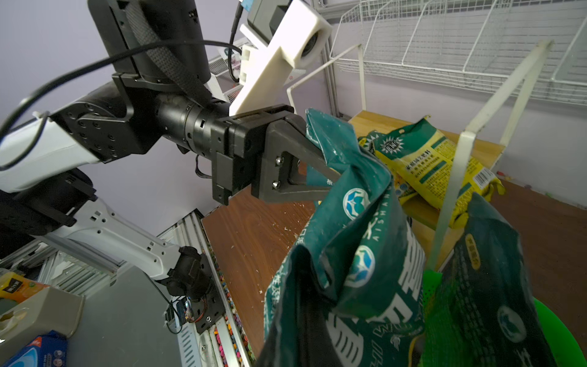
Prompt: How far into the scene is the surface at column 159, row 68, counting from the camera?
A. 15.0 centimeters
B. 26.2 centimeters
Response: A

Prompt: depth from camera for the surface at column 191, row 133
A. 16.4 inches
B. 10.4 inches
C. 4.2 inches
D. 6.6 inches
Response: D

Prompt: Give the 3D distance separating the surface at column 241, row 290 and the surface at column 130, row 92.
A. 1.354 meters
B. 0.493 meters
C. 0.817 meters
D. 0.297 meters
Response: B

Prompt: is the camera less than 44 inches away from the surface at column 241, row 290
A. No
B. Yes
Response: B

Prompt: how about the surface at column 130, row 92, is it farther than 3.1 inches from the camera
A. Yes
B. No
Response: A

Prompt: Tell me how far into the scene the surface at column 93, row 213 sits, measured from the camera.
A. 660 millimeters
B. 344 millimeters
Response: B

